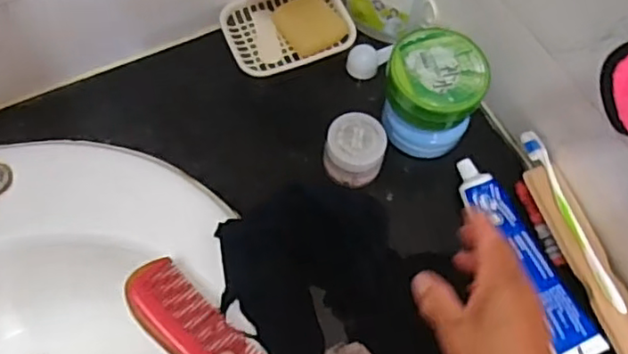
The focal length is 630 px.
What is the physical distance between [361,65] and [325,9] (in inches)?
3.15

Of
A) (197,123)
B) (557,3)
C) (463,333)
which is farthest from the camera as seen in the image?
(197,123)

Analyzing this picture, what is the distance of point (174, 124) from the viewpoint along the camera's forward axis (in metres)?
0.67

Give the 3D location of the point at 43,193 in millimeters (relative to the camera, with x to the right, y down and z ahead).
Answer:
(-264, 14, 614)

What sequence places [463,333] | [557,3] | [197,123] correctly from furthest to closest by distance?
1. [197,123]
2. [557,3]
3. [463,333]

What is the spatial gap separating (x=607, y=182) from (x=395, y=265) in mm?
208

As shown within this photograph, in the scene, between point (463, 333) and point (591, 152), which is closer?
point (463, 333)

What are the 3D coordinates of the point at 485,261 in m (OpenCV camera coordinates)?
(0.115, 0.056, 0.428)

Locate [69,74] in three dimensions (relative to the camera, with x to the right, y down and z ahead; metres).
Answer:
(-0.261, -0.110, 0.662)

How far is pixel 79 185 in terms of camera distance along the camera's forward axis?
0.62m

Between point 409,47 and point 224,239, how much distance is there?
0.25 metres

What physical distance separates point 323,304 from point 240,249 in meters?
0.09

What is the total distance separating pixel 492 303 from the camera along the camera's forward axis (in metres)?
0.41

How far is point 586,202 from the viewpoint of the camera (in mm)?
616

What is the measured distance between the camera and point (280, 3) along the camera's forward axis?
0.71 metres

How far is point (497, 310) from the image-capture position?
40.4 centimetres

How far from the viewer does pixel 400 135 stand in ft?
2.13

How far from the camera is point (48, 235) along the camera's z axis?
2.043ft

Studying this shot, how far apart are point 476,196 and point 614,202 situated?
0.12 metres

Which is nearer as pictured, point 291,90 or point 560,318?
point 560,318

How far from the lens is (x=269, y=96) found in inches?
26.95

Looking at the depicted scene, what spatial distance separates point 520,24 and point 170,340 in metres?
0.41
